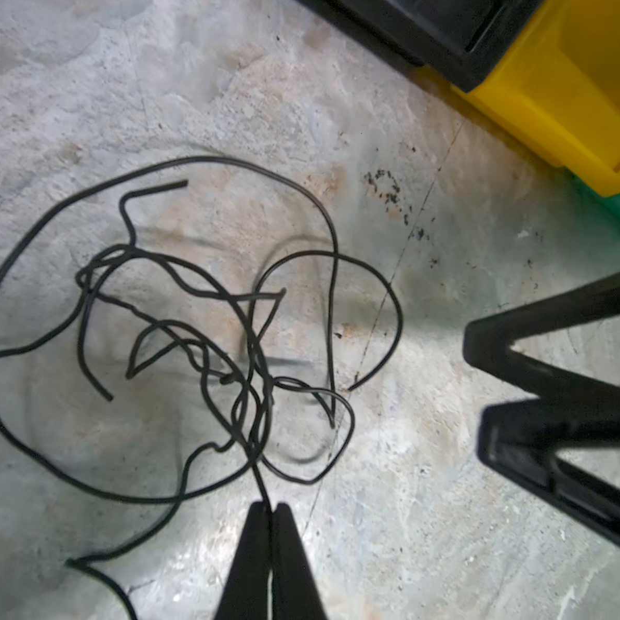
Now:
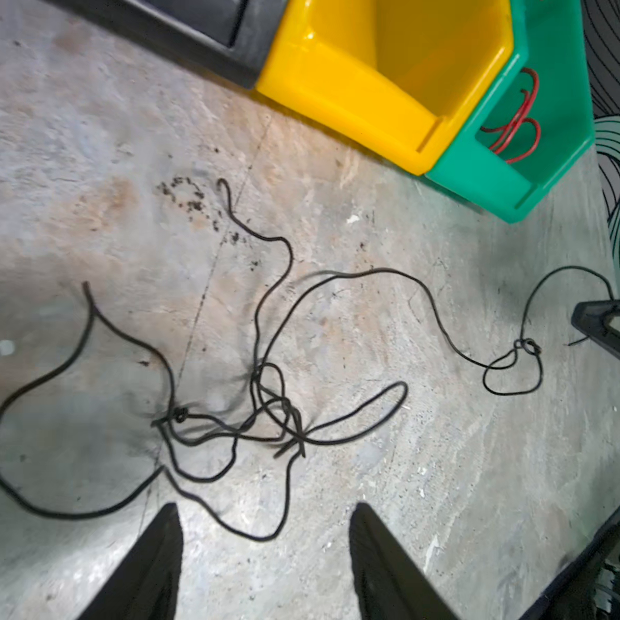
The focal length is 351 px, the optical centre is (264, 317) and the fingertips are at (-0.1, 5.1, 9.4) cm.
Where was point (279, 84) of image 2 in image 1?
[499, 90]
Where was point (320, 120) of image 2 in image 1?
[518, 130]
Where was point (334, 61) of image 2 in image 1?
[563, 72]
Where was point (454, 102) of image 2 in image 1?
out of view
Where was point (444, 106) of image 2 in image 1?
out of view
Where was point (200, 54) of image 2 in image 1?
[438, 55]
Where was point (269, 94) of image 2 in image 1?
[484, 99]
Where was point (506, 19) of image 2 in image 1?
out of view
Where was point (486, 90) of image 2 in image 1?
out of view
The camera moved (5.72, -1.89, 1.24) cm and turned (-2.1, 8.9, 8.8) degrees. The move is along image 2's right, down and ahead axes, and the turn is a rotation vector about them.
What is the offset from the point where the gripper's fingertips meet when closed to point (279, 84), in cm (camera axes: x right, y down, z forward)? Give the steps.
Same point in image 1: (499, 90)
Lens distortion: small
Corrected for the turn = (499, 90) rotated by (2.1, -8.9, -8.8) degrees = (397, 62)
Shift in x = 397 - 279 = 118 px
Pixels from centre = 397 - 264 = 133 px
Depth = (focal length * move right - pixels from centre * move ahead) / shift = (351 * 5.72 - 133 * 1.24) / 118 = (2007.72 - 164.92) / 118 = 1842.8 / 118 = 15.6 cm
Right of the camera ≈ 0.7 cm
Down from the camera ≈ -9.7 cm
From the fingertips = (right, down, depth) - fingertips = (0.7, -9.7, 15.6) - (-0.1, 5.1, 9.4) = (0.8, -14.8, 6.2) cm
Would closing now pinch that exact spot? no
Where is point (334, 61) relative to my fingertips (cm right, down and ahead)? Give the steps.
Same point in image 1: (563, 72)
Lens distortion: small
Corrected for the turn = (563, 72) rotated by (2.1, -8.9, -8.8) degrees = (449, 43)
Shift in x = 449 - 334 = 115 px
Pixels from centre = 449 - 264 = 185 px
Depth = (focal length * move right - pixels from centre * move ahead) / shift = (351 * 5.72 - 185 * 1.24) / 115 = (2007.72 - 229.4) / 115 = 1778.32 / 115 = 15.5 cm
Right of the camera ≈ 3.1 cm
Down from the camera ≈ -10.6 cm
From the fingertips = (right, down, depth) - fingertips = (3.1, -10.6, 15.5) - (-0.1, 5.1, 9.4) = (3.2, -15.7, 6.1) cm
Would closing now pinch that exact spot? no
